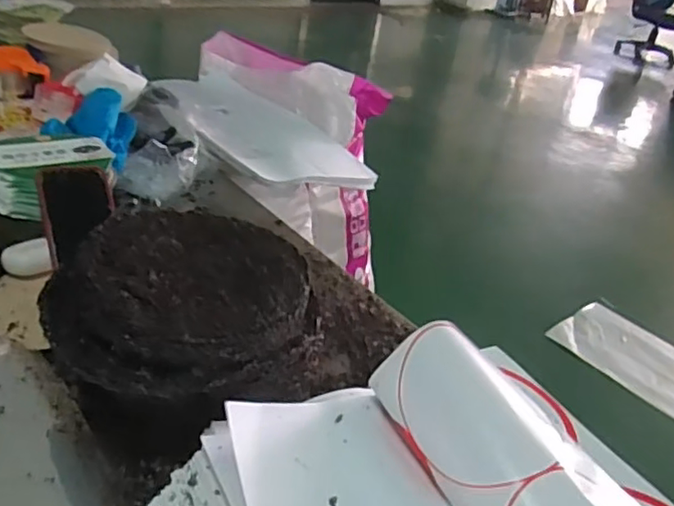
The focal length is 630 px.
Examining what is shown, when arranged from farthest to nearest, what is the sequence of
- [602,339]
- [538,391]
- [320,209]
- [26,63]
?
[602,339], [320,209], [26,63], [538,391]

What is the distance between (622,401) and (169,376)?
63.03 inches

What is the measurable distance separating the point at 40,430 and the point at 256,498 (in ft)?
0.677

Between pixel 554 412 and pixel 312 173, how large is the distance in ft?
2.037

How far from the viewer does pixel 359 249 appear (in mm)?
1498

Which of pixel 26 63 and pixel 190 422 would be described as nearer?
pixel 190 422

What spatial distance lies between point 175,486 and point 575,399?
163.6 centimetres

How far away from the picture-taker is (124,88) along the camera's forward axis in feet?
3.474

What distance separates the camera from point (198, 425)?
540 mm

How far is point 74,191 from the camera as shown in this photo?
0.722 metres

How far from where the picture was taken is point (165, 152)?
3.051 feet

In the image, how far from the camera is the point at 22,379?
1.885ft

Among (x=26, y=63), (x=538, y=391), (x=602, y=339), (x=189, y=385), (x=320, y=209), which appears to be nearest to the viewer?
(x=189, y=385)

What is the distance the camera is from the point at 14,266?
70.5cm

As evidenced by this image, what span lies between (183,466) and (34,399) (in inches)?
6.23

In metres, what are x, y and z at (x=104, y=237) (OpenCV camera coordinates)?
(-0.213, -0.014, 0.574)

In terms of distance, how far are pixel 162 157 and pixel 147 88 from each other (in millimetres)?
223

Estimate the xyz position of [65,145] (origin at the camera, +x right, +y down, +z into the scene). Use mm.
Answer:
(-351, -139, 809)

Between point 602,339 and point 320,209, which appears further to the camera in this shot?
point 602,339

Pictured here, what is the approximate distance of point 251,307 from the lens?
537mm

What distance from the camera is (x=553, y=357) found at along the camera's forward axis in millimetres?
1959

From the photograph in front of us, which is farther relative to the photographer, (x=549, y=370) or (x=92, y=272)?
(x=549, y=370)

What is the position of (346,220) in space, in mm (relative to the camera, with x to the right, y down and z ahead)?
(20, -74, 1415)
